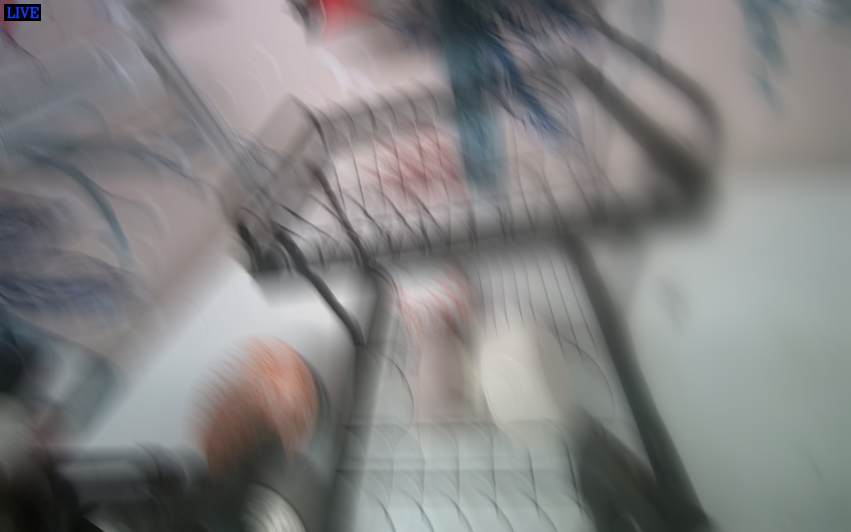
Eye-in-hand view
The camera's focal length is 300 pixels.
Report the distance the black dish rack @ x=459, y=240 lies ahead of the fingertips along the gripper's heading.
3.3 inches

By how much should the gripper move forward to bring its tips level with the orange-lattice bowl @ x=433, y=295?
9.7 inches

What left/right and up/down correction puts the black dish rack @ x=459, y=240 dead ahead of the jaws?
Right 0.8 inches, up 1.0 inches

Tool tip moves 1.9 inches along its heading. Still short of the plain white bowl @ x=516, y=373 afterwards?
Yes

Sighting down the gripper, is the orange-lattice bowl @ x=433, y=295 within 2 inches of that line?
No

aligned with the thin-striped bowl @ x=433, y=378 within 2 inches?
No

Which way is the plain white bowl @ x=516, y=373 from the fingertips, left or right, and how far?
Right 3.1 inches

